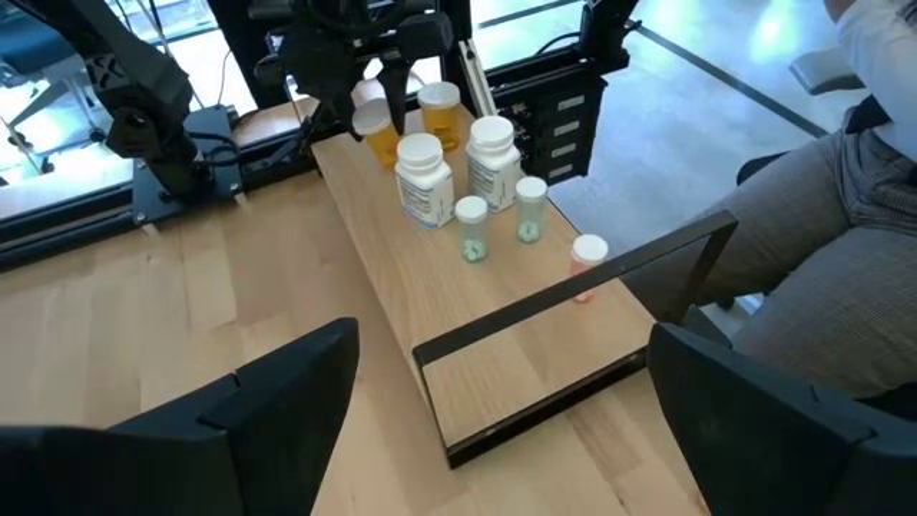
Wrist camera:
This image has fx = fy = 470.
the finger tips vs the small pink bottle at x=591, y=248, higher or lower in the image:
Lower.
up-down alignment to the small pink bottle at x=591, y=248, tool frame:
Down by 5.5 cm.
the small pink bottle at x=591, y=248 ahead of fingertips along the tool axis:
23.9 cm.
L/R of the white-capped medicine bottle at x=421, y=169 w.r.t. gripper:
Left.
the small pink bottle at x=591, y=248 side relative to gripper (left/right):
Right.
